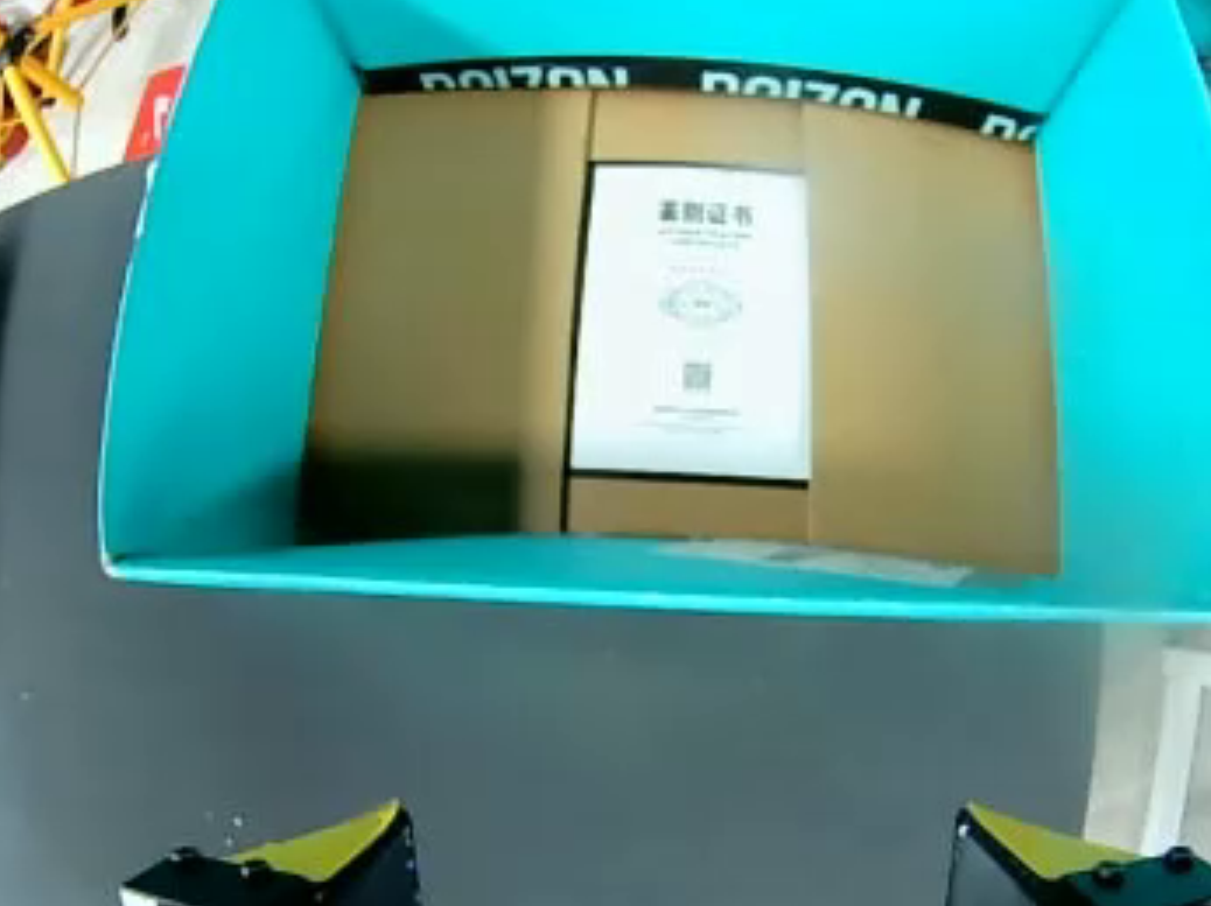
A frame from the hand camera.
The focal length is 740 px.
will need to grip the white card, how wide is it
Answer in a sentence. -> It's about 11.2 cm across.
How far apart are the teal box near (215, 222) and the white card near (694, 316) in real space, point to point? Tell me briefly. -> Just about 22.9 cm.
